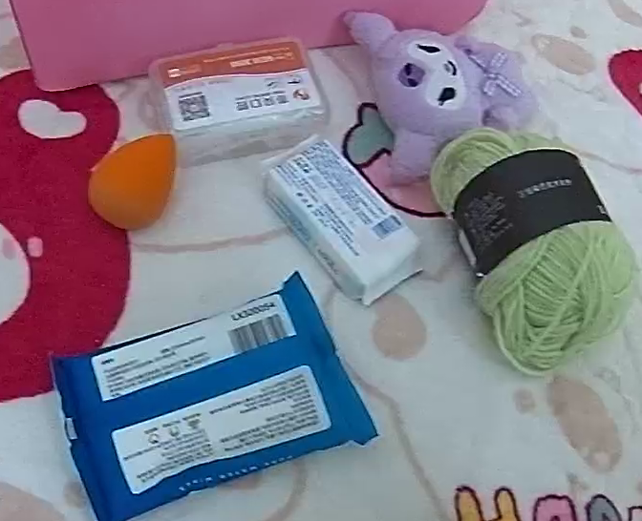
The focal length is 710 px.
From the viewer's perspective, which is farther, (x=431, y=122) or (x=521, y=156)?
(x=431, y=122)

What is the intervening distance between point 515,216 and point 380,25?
0.482 feet

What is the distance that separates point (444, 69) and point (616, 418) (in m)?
0.205

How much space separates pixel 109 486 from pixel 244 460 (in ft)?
0.191

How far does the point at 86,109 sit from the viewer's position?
0.389 meters

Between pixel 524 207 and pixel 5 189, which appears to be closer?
pixel 524 207

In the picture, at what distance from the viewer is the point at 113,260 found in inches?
13.62

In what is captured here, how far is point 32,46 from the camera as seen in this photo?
346mm

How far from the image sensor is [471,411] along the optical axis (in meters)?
0.329

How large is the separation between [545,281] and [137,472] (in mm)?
196

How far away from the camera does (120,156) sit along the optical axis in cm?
34.1

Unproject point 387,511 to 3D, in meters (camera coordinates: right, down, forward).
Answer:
(0.032, 0.108, 0.298)

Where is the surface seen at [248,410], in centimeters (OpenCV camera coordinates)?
(-3.0, 6.3, 29.5)

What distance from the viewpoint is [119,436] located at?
287 millimetres

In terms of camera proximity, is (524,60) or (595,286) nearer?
(595,286)

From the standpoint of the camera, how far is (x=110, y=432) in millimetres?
287

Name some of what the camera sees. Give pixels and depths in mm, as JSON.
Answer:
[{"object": "blue packet", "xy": [211, 397], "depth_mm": 297}]

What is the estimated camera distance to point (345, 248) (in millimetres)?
347
